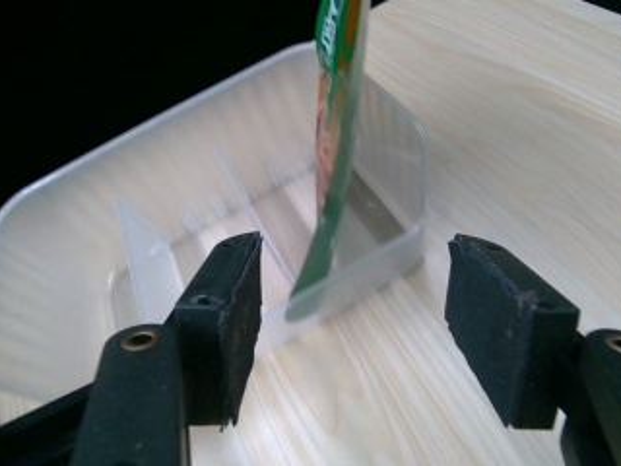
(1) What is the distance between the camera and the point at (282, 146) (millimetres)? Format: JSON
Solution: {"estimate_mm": 323}
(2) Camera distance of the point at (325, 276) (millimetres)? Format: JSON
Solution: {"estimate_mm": 221}
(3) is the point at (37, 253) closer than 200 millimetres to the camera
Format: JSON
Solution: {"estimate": false}
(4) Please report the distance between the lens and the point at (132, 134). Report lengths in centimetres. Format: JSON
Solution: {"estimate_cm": 27.2}
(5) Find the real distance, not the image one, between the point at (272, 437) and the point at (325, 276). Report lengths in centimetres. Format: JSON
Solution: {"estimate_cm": 9.5}
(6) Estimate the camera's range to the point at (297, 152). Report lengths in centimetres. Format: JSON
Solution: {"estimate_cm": 33.2}
